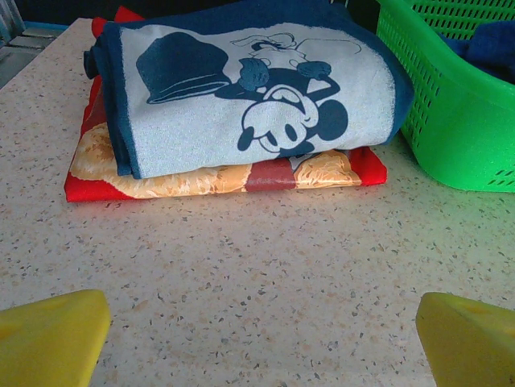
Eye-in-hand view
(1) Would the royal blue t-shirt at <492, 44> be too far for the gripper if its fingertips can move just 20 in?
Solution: No.
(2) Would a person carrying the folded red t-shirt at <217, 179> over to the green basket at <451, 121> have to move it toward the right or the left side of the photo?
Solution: Right.
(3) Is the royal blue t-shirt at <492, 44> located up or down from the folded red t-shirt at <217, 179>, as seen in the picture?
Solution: Up.
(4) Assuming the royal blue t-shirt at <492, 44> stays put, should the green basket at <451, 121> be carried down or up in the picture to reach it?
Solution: Up.
